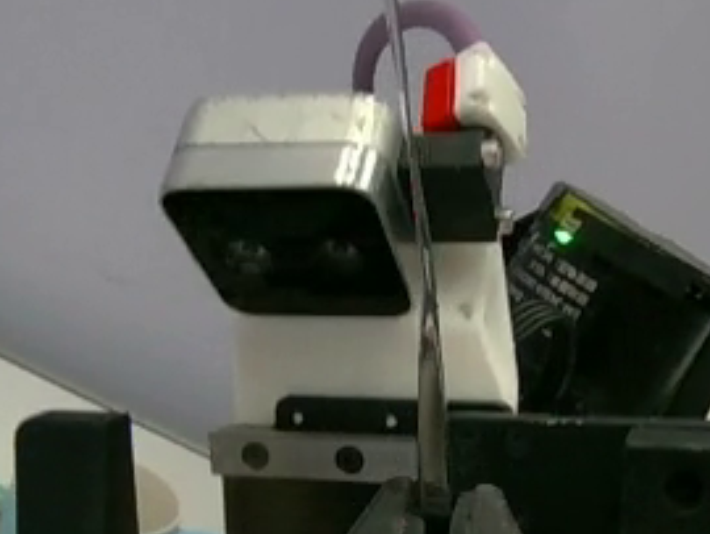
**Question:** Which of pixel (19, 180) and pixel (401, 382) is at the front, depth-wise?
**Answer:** pixel (401, 382)

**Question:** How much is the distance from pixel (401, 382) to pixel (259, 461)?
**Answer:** ~3.4 centimetres

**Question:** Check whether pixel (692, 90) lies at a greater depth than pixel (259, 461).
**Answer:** yep

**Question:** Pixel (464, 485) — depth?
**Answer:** ~19.2 centimetres

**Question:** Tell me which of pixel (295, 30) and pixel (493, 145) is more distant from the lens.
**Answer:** pixel (295, 30)

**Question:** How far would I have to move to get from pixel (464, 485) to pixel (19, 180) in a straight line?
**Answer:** ~74.0 centimetres

